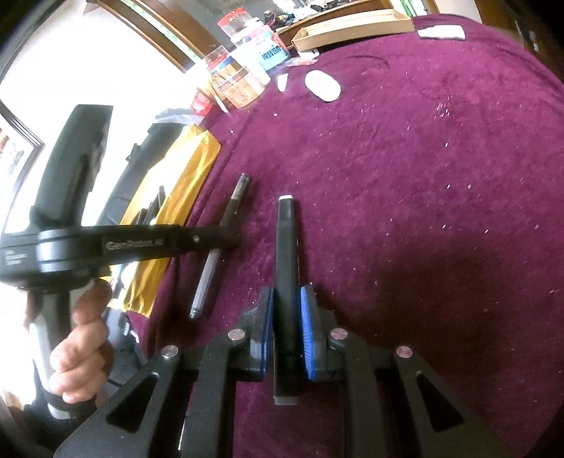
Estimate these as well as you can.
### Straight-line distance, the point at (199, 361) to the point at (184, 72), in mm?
1946

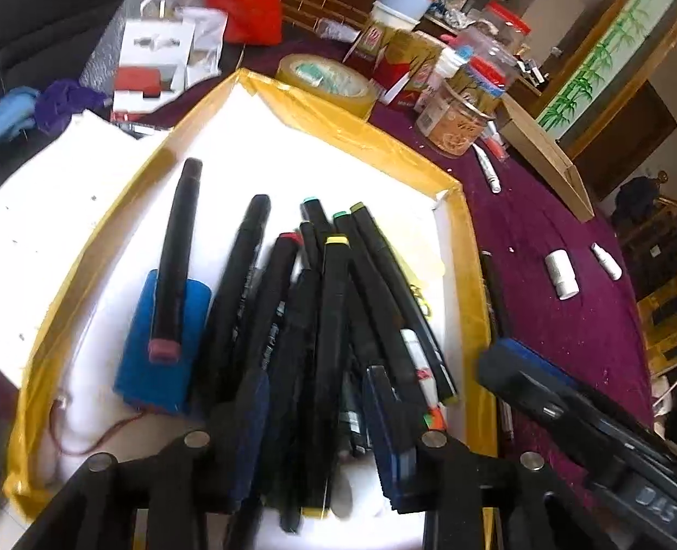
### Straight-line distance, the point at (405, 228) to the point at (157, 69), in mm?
690

